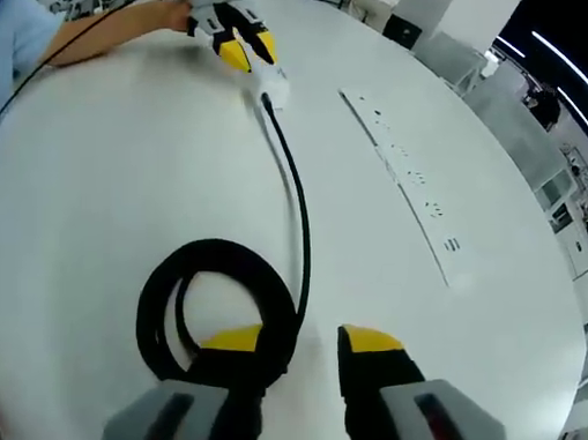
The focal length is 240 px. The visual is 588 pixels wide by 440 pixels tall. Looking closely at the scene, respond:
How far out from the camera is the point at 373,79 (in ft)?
1.33

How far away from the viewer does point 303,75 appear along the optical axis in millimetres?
321

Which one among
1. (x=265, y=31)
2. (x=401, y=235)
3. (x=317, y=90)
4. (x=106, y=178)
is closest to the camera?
(x=106, y=178)

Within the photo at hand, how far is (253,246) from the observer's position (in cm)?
16.0

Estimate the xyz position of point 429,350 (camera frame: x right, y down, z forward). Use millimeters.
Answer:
(104, 101, 148)

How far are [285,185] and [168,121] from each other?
0.440 ft

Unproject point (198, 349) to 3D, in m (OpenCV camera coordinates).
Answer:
(-0.054, 0.071, 0.114)

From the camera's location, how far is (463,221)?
0.24m

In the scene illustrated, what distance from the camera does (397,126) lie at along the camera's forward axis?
1.020 ft

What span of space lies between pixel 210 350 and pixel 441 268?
204mm

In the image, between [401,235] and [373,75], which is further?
[373,75]

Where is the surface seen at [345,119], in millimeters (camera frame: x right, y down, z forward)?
(63, -124, 278)

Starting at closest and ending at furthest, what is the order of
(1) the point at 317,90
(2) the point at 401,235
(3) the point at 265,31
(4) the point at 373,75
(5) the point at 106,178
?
(5) the point at 106,178
(2) the point at 401,235
(3) the point at 265,31
(1) the point at 317,90
(4) the point at 373,75

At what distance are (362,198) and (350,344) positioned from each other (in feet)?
0.47

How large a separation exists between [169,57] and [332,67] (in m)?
0.28

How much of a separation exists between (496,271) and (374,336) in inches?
9.62

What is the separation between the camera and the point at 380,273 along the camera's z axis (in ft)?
0.57

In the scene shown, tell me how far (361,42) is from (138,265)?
81.4 cm

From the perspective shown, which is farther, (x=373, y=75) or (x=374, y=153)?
(x=373, y=75)

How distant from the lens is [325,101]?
11.47 inches

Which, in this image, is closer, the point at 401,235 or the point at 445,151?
the point at 401,235

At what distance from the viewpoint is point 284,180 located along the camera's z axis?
0.647ft

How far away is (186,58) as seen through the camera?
0.921ft
